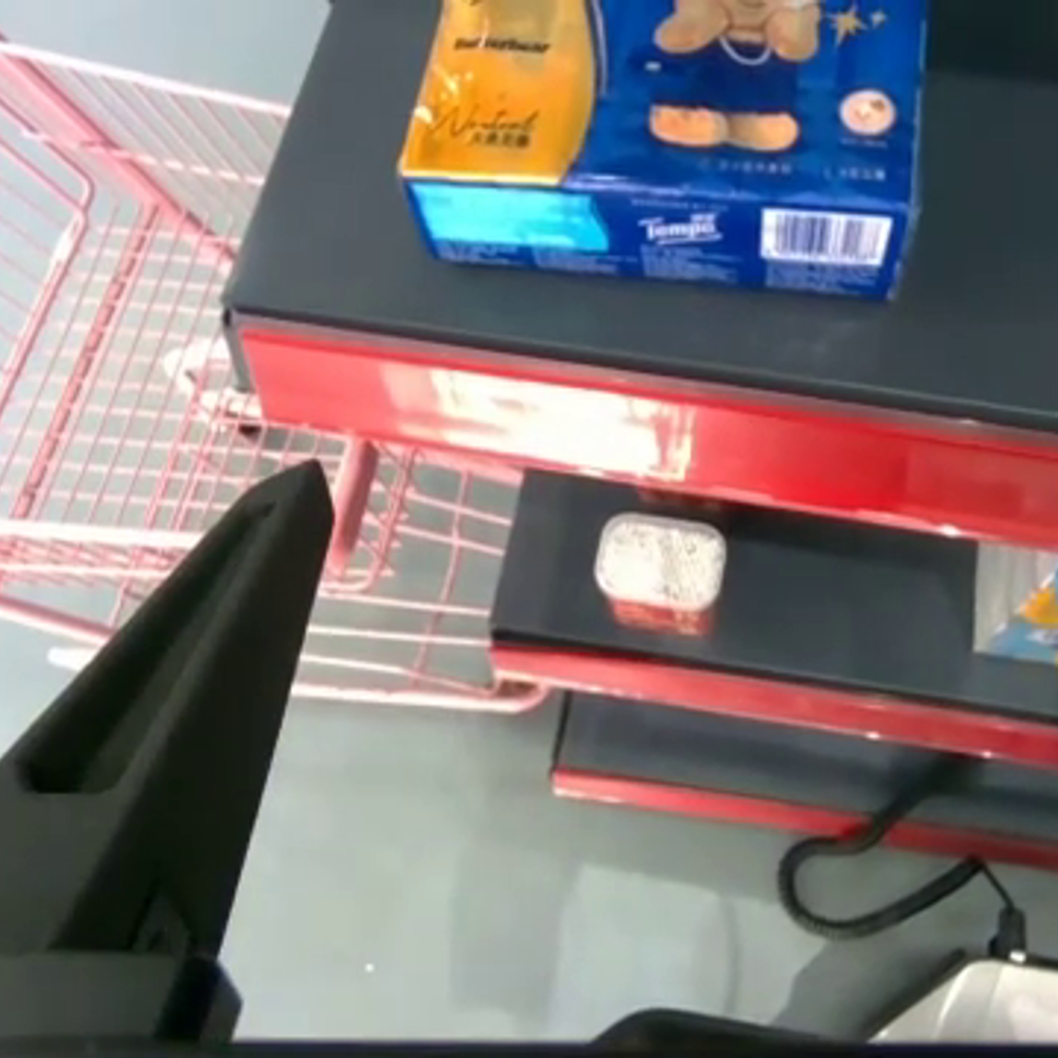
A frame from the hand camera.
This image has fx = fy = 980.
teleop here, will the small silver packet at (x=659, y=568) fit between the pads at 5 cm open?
no
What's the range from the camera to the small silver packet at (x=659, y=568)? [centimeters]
The small silver packet at (x=659, y=568) sits about 67.8 cm away.
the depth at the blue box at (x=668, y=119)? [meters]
Close to 0.305 m.
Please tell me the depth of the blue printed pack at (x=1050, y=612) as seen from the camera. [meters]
Its depth is about 0.605 m.
